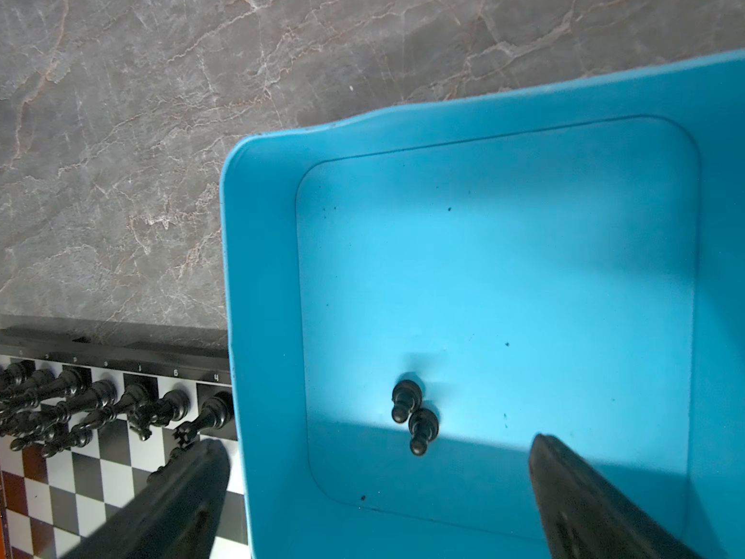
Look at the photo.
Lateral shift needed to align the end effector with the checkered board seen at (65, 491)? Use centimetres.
I'd say 23.9 cm to the left.
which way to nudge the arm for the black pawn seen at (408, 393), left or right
Easy: right.
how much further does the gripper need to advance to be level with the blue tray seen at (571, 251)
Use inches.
About 2.7 in.
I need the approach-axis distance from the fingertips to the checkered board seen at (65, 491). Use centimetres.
Roughly 9.1 cm ahead of the tips.
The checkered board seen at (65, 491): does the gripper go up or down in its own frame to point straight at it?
Shift down.
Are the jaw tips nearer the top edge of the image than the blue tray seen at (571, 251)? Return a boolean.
False.
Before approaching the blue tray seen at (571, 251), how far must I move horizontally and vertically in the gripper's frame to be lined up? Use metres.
In gripper coordinates, pointing the fingers straight at the blue tray seen at (571, 251) calls for a shift of 0.088 m to the right and 0.029 m up.
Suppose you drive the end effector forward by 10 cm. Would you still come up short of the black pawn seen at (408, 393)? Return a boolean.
false
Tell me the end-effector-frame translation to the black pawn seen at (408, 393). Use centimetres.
It's 1.7 cm to the right, 4.0 cm down and 5.9 cm forward in the gripper's frame.
